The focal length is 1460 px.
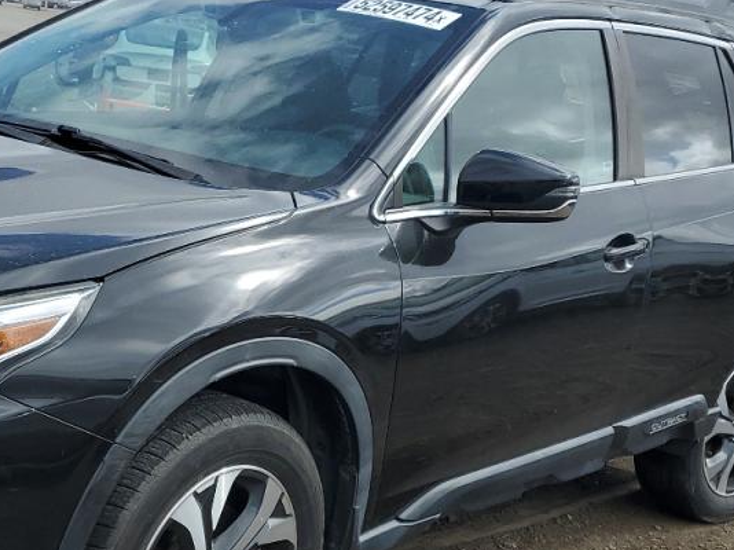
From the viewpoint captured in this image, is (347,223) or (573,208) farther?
(573,208)

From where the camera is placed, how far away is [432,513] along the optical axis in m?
4.06

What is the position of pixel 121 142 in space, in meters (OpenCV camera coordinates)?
(-0.65, -0.35, 3.89)

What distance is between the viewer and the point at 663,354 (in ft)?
16.2

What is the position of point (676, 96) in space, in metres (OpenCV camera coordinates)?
(1.03, -0.59, 5.08)

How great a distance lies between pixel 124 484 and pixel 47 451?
0.23 meters

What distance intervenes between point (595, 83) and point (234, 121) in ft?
4.24

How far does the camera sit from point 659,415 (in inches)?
200

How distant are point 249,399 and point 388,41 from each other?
1.19 m

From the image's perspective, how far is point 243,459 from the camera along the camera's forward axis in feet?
10.8

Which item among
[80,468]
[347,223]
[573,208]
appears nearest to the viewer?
[80,468]

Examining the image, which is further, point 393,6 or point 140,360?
point 393,6

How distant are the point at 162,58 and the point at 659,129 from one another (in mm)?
1658

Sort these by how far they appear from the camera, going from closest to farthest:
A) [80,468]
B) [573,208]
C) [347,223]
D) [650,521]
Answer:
[80,468]
[347,223]
[573,208]
[650,521]

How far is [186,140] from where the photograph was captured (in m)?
3.87

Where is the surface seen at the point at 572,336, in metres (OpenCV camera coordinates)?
(0.60, 0.18, 4.37)

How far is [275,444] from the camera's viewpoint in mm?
3377

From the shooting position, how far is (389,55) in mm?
4098

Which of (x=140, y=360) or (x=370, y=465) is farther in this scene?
(x=370, y=465)

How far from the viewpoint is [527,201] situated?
3.81 m

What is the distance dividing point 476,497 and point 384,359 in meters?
0.77

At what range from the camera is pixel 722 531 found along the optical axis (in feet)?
19.2

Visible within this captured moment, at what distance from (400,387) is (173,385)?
82 centimetres
